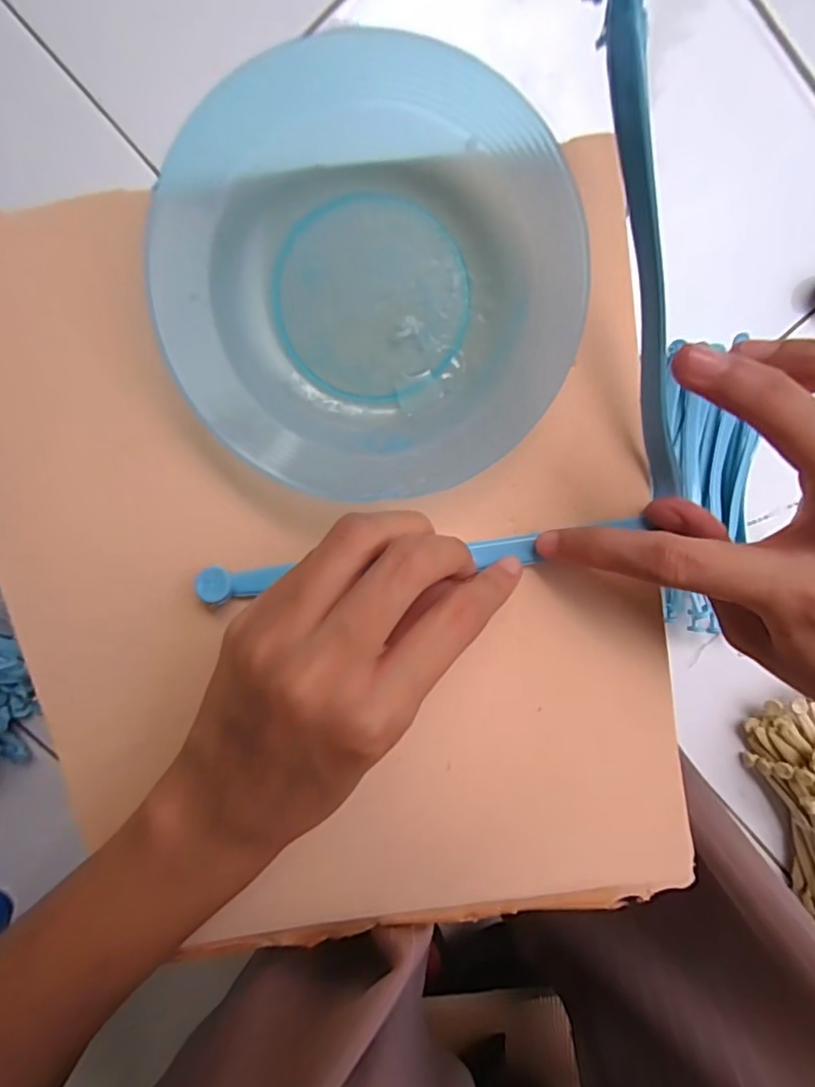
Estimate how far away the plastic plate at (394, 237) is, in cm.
17.8
